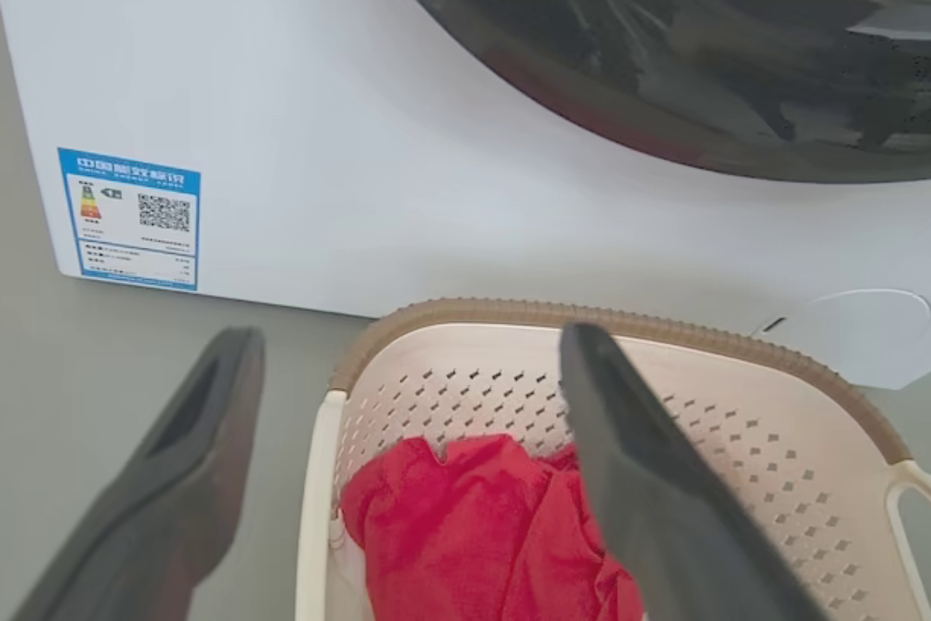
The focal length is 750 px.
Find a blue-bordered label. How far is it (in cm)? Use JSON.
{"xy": [131, 200], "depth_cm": 39.4}
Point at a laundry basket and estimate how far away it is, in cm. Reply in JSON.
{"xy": [443, 378], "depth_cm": 38.7}
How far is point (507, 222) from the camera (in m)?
0.385
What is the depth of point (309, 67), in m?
0.317
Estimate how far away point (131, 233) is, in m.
0.417
